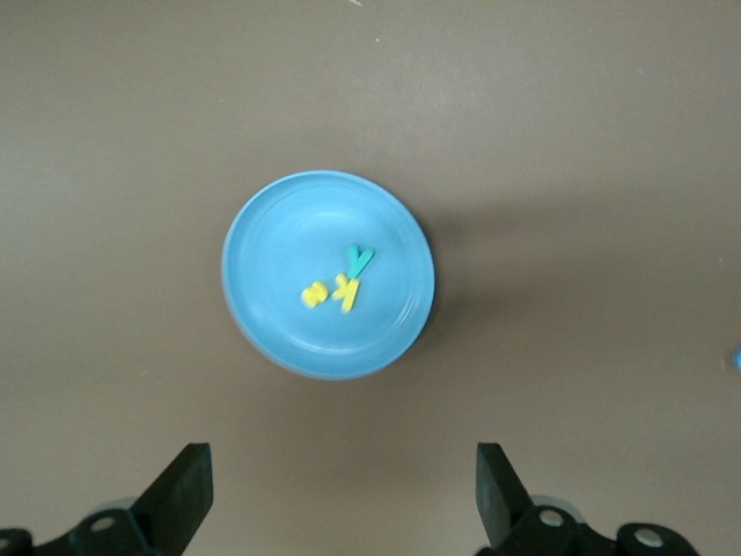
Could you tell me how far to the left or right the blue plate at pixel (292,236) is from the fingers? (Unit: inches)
Laterally, the blue plate at pixel (292,236) lies away from the gripper tips by 2.6 in to the left.
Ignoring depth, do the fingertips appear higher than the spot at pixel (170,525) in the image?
Yes.
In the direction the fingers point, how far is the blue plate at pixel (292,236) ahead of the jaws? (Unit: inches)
The along-axis distance from the fingertips to the blue plate at pixel (292,236) works out to 10.5 in.
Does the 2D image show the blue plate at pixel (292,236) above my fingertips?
Yes.
